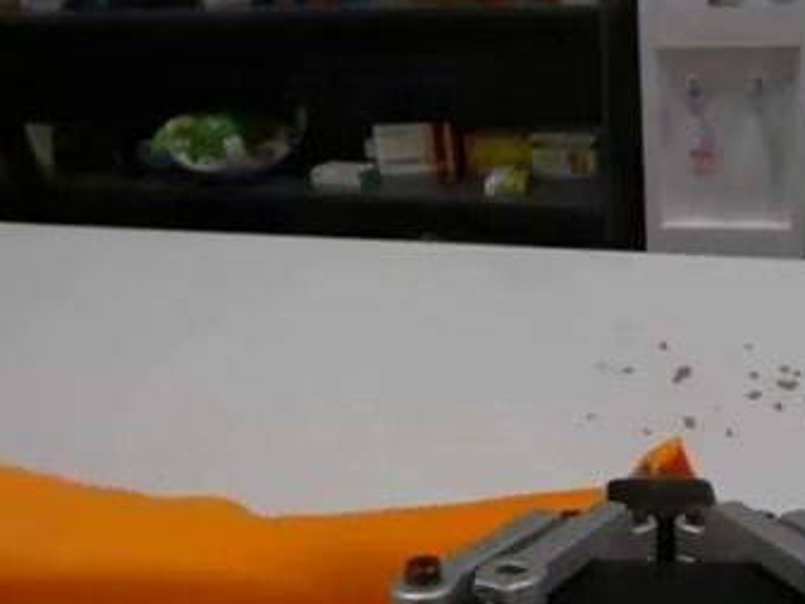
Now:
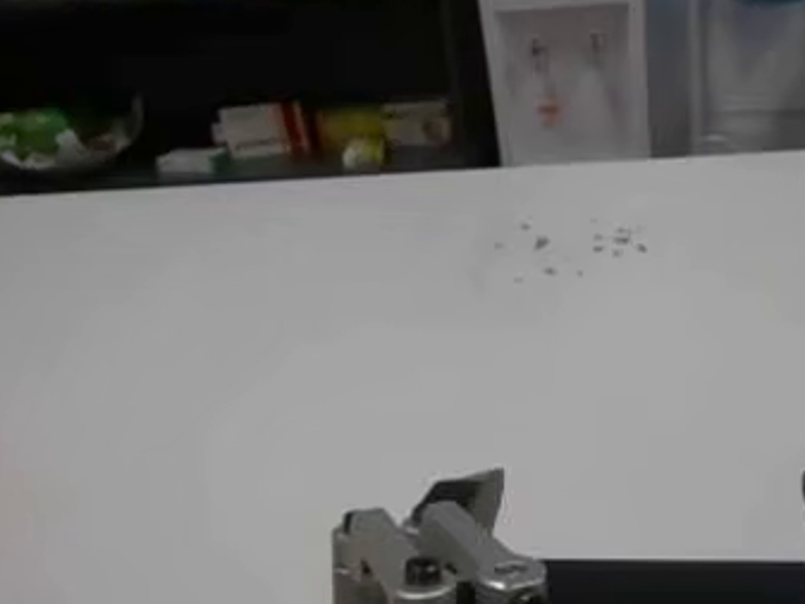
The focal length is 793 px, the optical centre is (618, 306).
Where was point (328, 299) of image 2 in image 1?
[412, 423]
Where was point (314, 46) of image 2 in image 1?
[470, 70]
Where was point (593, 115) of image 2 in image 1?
[749, 165]
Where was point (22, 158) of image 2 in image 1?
[194, 160]
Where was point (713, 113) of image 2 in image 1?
out of view
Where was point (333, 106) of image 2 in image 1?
[482, 130]
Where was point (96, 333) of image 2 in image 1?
[149, 432]
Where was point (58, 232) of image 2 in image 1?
[155, 283]
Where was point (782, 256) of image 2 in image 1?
out of view
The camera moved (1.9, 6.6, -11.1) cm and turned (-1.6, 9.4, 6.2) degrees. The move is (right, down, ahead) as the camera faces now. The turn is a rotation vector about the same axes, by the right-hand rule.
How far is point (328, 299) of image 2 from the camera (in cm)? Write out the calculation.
Same point in image 1: (412, 423)
Lens distortion: small
With the camera's turn undone = (412, 423) rotated by (1.6, -9.4, -6.2) degrees = (281, 436)
Parallax in y = 436 - 299 = 137 px
Pixels from centre = 436 - 306 = 130 px
Depth = (focal length × move down - pixels from centre × move ahead) / parallax = (793 × 6.6 - 130 × (-11.1)) / 137 = (5233.8 - (-1443)) / 137 = 6676.8 / 137 = 48.7 cm
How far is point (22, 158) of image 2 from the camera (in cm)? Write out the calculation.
Same point in image 1: (194, 160)
Lens distortion: small
With the camera's turn undone = (194, 160) rotated by (1.6, -9.4, -6.2) degrees = (-11, 179)
Parallax in x = -11 - 22 = -33 px
Pixels from centre = -11 - 618 = -629 px
Depth = (focal length × move right - pixels from centre × move ahead) / parallax = (793 × 1.9 - (-629) × (-11.1)) / (-33) = (1506.7 - 6981.9) / (-33) = -5475.2 / (-33) = 165.9 cm
